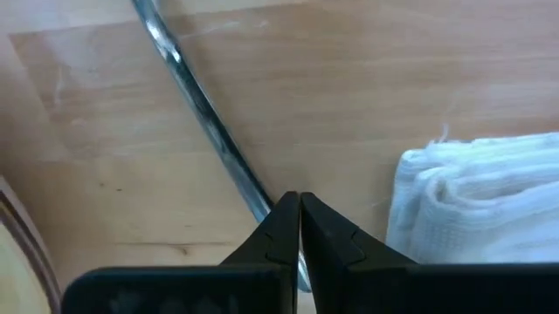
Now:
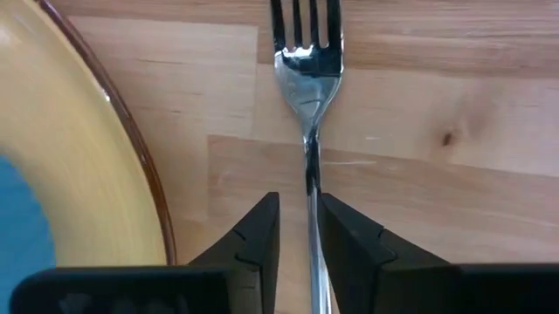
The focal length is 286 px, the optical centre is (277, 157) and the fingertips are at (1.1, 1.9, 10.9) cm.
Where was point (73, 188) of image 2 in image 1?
out of view
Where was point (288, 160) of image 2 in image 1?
[131, 46]
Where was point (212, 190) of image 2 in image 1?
[55, 115]
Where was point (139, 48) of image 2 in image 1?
out of view
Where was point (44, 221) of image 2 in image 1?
out of view
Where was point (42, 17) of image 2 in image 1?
out of view
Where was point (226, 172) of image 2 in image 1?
[59, 86]
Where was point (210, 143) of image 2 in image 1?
[18, 47]
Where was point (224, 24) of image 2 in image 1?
out of view
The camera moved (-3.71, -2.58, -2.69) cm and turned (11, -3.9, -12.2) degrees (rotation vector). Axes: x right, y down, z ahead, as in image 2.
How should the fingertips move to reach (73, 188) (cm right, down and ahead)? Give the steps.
In image 1: out of view, so can't triangulate
Depth by eye ≈ 13.7 cm
Right of the camera = (x − centre x) × depth / focal length = (73 − 277) × 13.7 / 286 = -9.8 cm
Down from the camera = (y − centre y) × depth / focal length = (188 − 157) × 13.7 / 286 = 1.5 cm
From the fingertips = (right, down, depth) − fingertips = (-9.8, 1.5, 13.7) − (1.1, 1.9, 10.9) = (-10.9, -0.4, 2.8) cm
Between the fingers? no
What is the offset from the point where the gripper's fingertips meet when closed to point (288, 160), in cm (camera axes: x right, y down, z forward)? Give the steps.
In image 1: (131, 46)
Lens distortion: small
Corrected for the turn = (131, 46) rotated by (-11, 3.9, 12.2) degrees = (181, 84)
Disparity in x = 181 − 288 = -107 px
Pixels from centre = 181 − 277 = -96 px
Depth = (focal length × move right − pixels from centre × move ahead) / disparity = (286 × (-3.71) − (-96) × (-2.69)) / (-107) = (-1061.06 − 258.24) / (-107) = -1319.3 / (-107) = 12.3 cm
Right of the camera = (x − centre x) × depth / focal length = (288 − 277) × 12.3 / 286 = 0.5 cm
Down from the camera = (y − centre y) × depth / focal length = (160 − 157) × 12.3 / 286 = 0.1 cm
From the fingertips = (right, down, depth) − fingertips = (0.5, 0.1, 12.3) − (1.1, 1.9, 10.9) = (-0.6, -1.8, 1.4) cm
Between the fingers? no
